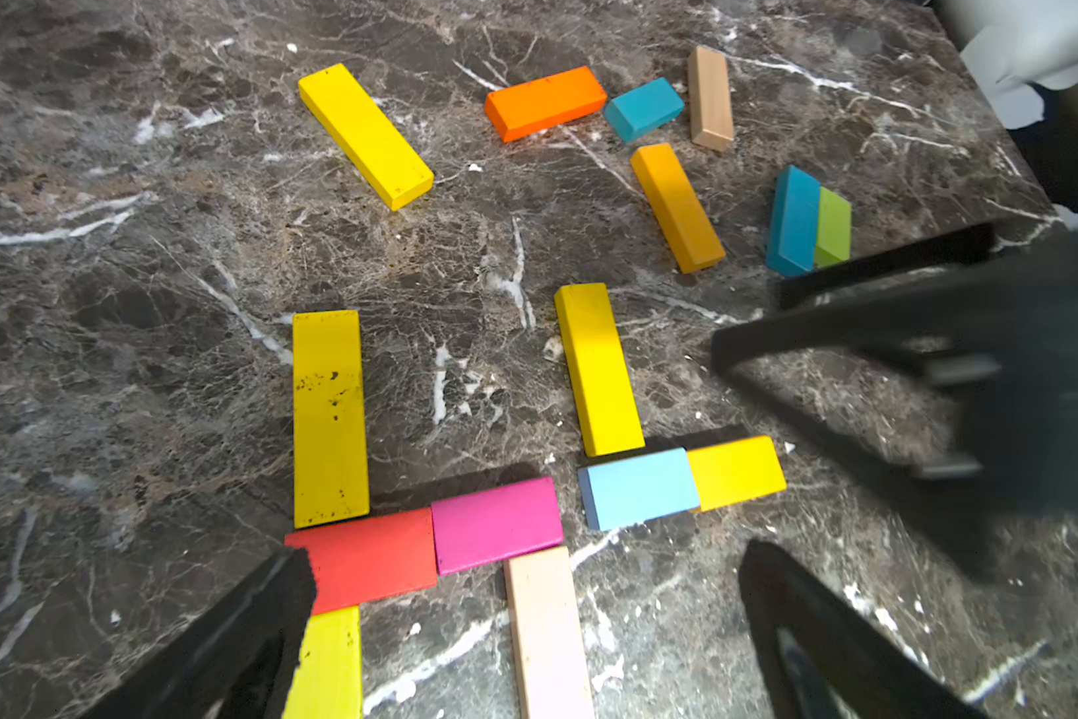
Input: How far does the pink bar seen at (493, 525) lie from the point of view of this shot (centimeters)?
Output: Approximately 20.4 centimeters.
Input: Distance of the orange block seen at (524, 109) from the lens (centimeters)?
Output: The depth is 30.2 centimeters.
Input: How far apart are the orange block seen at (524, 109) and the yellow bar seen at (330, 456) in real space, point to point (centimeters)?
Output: Around 23.2 centimeters, point to point.
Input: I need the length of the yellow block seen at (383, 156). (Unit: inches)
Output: Maybe 3.7 inches.
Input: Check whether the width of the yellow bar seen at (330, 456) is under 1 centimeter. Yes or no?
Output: no
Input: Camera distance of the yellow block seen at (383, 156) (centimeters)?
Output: The depth is 25.8 centimeters.
